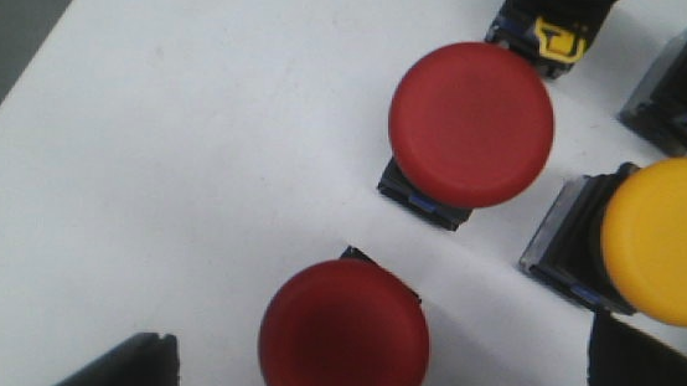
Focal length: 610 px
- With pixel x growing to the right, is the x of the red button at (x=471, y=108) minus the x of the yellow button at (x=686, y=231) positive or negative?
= negative
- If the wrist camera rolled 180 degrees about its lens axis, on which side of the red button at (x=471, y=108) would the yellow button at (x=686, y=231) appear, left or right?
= left
